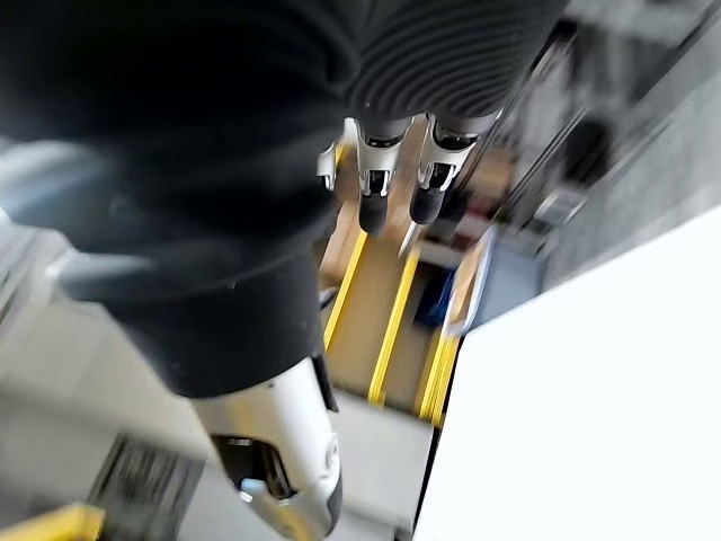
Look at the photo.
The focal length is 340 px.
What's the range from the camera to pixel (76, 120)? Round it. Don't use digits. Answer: five centimetres
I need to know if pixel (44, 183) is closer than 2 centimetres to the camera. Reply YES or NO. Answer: NO
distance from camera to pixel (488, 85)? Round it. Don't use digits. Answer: eight centimetres
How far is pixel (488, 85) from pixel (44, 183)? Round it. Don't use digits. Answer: eight centimetres
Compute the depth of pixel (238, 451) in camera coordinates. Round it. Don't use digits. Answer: eight centimetres
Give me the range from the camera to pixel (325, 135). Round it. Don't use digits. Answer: six centimetres
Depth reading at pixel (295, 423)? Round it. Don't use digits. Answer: eight centimetres
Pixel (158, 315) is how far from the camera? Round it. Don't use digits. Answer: six centimetres
